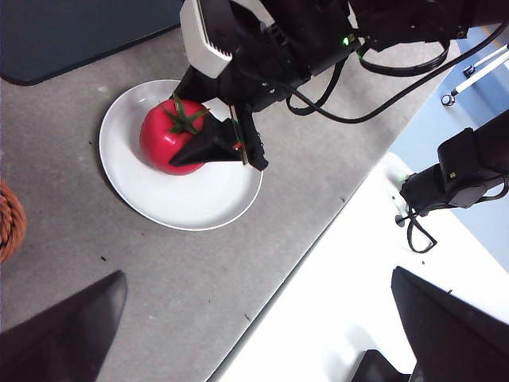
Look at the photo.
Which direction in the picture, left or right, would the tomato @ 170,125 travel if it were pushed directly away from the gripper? left
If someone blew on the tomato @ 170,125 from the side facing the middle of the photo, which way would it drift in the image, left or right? left
